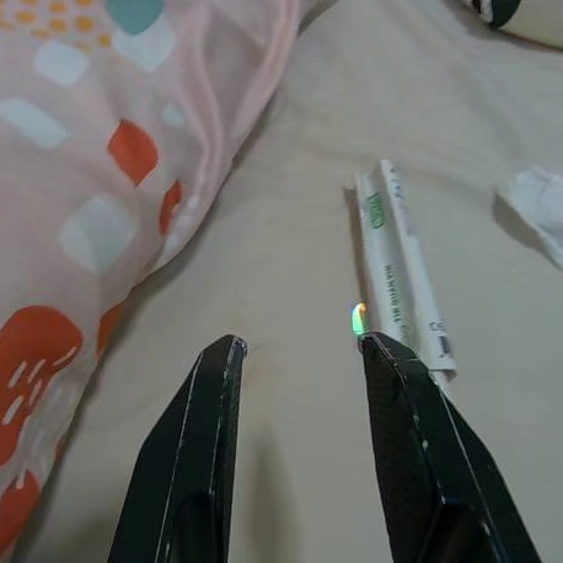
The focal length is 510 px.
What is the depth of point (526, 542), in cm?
6.4
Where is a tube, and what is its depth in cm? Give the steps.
Position in the image: (400, 269)
Opposite edges: (365, 284), (426, 265)
Span in pixels = √((426 - 365)² + (284 - 265)²) = 64 px
True span ≈ 3.1 cm
Distance from the camera = focal length · true span / span in pixels = 510 · 3.1 / 64 = 24.7 cm
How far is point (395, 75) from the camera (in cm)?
38.1
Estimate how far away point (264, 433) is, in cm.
21.2
